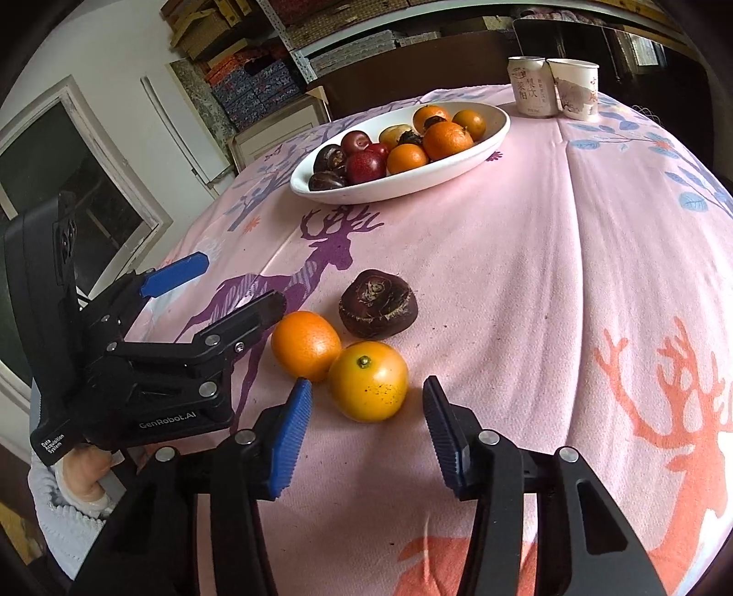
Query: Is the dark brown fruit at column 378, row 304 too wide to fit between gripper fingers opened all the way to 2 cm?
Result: yes
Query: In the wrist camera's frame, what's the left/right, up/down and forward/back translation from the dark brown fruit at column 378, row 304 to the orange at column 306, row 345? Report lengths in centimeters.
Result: left 3.7, then down 2.1, then back 0.4
